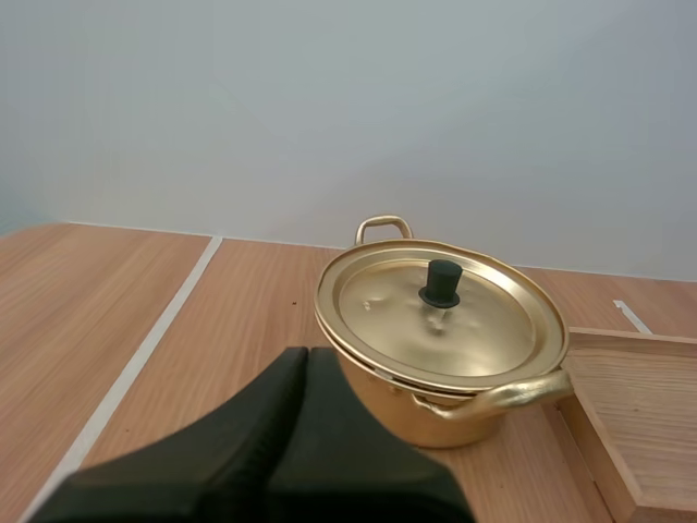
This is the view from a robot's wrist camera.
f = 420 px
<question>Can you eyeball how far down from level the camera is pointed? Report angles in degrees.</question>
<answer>30 deg</answer>
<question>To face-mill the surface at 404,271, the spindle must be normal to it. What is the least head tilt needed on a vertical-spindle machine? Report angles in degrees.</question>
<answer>9 deg</answer>
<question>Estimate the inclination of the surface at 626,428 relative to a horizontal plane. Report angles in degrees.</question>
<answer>1 deg</answer>
